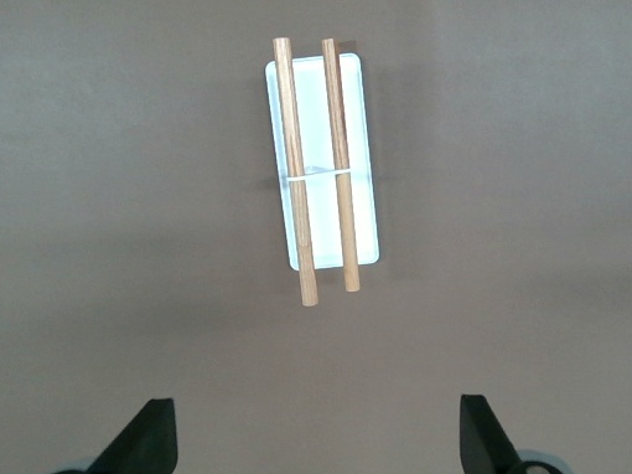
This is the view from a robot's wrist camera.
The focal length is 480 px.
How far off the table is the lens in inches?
The camera is at 22.0 inches.

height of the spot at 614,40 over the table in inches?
Its height is 0.0 inches.

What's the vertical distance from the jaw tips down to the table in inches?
The tips are 16.0 inches up.

